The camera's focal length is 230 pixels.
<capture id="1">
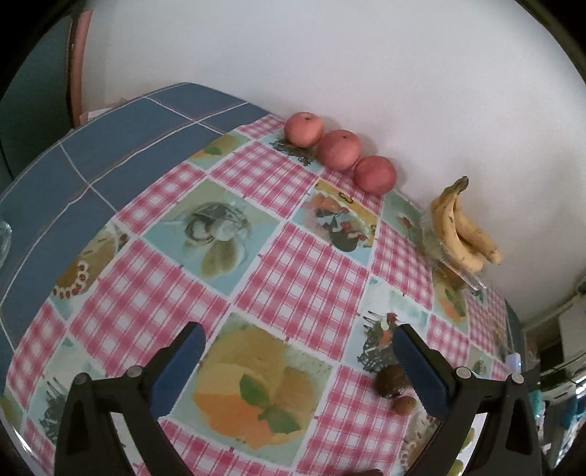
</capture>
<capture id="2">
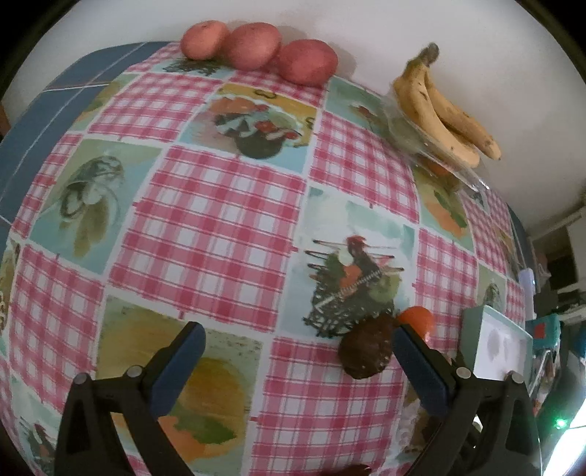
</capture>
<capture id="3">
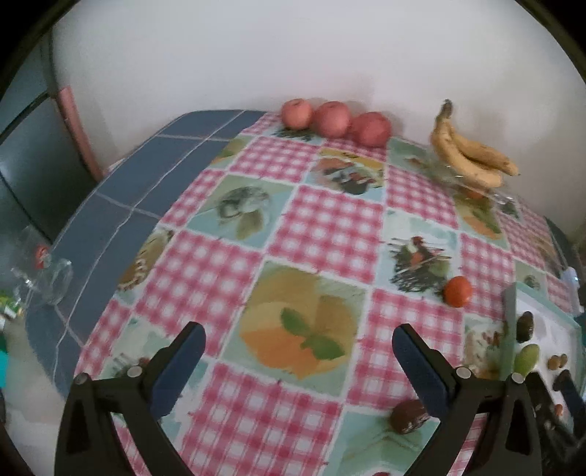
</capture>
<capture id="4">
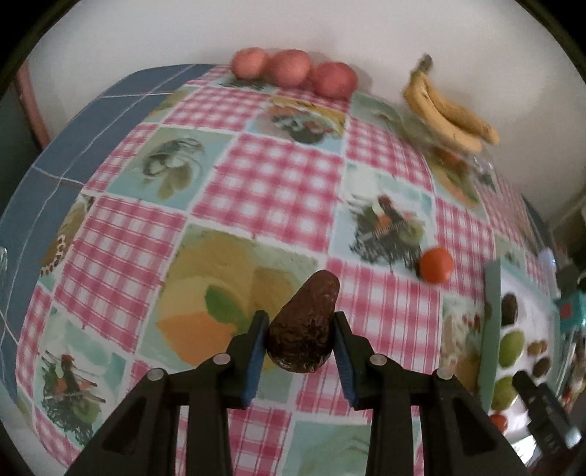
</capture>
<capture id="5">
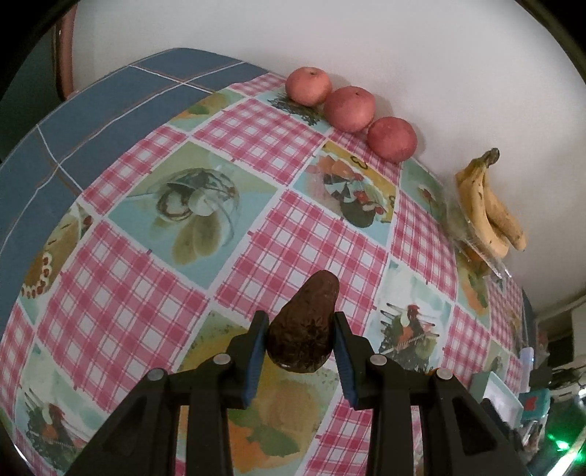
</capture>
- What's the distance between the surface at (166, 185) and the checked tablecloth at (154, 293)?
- 3.8 inches
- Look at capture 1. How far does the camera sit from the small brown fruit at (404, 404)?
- 7.4 inches
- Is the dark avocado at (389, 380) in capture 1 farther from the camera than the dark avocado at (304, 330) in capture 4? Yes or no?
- yes
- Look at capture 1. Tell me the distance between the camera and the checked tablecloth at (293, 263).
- 9.7 inches
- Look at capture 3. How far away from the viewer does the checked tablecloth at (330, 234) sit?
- 10.4 inches
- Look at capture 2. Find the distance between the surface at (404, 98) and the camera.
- 7.2 inches
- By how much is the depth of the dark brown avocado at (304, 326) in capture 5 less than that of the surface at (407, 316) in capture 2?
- 2.1 inches
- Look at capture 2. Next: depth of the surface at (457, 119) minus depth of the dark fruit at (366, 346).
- 2.6 inches
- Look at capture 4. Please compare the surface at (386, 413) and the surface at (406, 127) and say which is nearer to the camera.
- the surface at (386, 413)
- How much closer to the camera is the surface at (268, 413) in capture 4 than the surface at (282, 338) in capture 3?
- 2.9 inches
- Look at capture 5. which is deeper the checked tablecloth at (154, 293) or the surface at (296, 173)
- the surface at (296, 173)
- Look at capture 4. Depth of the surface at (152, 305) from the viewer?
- 5.6 inches
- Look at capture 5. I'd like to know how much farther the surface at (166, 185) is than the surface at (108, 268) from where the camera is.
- 1.6 inches
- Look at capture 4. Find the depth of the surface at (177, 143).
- 8.3 inches
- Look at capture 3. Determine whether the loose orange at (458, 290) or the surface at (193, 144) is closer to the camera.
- the loose orange at (458, 290)
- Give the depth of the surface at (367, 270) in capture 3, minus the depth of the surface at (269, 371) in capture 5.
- 3.8 inches
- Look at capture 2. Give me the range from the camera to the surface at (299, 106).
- 8.3 inches
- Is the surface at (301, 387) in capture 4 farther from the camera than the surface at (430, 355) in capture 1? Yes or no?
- yes
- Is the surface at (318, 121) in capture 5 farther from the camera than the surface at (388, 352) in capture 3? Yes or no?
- yes
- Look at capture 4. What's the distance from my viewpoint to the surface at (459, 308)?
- 7.3 inches
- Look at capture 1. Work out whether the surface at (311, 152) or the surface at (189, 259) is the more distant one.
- the surface at (311, 152)
